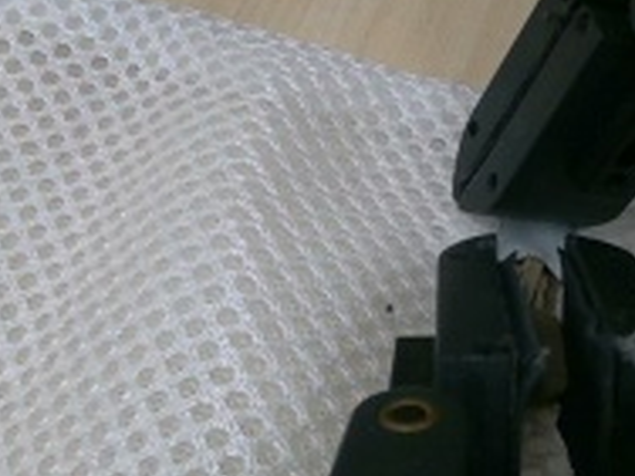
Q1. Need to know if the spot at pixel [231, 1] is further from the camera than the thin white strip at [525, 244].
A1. yes

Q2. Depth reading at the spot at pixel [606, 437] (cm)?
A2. 7.2 cm

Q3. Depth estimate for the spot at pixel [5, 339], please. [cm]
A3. 11.5 cm

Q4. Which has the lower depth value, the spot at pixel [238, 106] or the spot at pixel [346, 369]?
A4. the spot at pixel [346, 369]

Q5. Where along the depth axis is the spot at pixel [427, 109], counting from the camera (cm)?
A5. 12.7 cm

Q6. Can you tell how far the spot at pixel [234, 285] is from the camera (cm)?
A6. 11.0 cm

